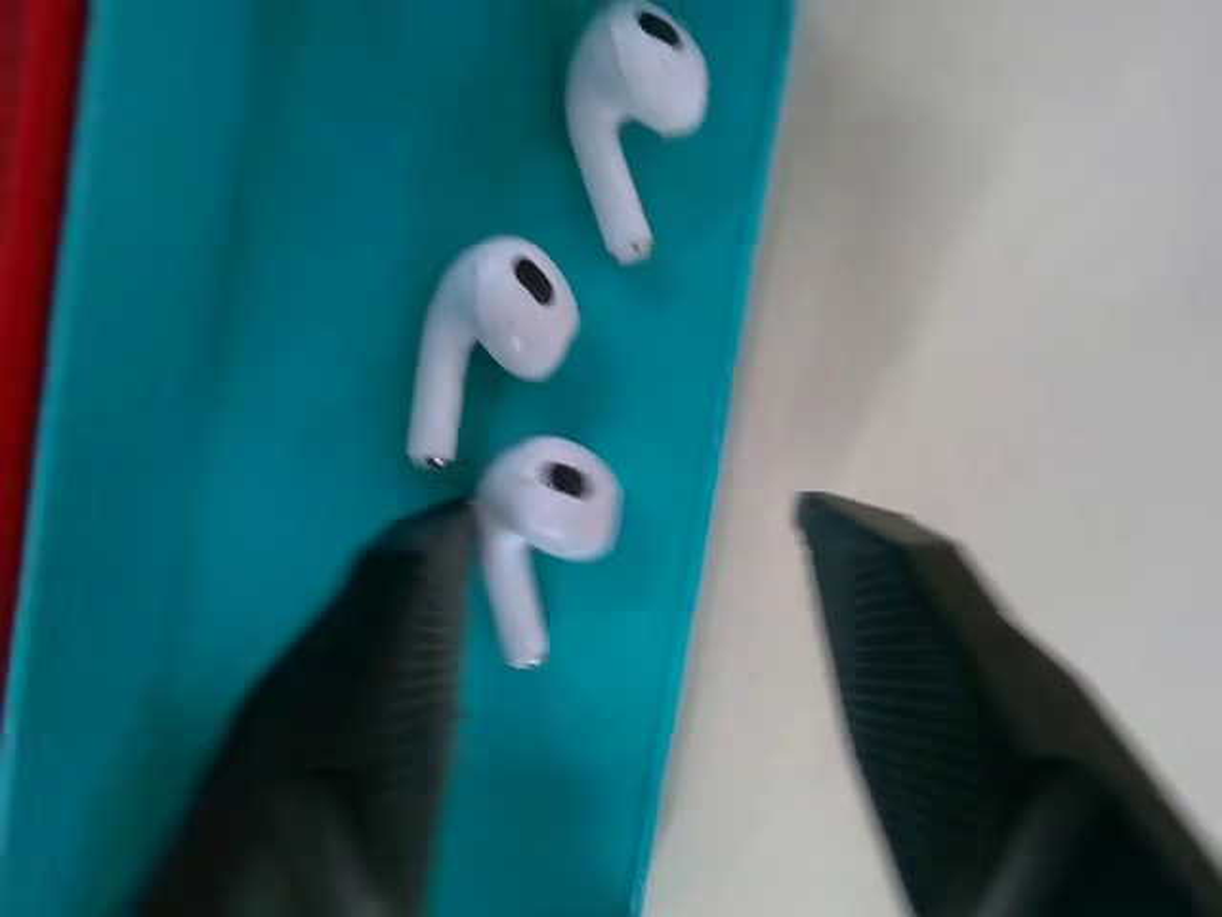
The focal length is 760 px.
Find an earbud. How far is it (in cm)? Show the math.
Location: (503, 297)
Edges: (412, 398), (557, 267)
Apparent span = √((557 - 412)² + (398 - 267)²) = 195 px
Real span ≈ 2.6 cm
Depth = focal length × real span / apparent span = 760 × 2.6 / 195 = 10.1 cm
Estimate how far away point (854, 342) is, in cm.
12.9
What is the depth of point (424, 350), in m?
0.10
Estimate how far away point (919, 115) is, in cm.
12.6
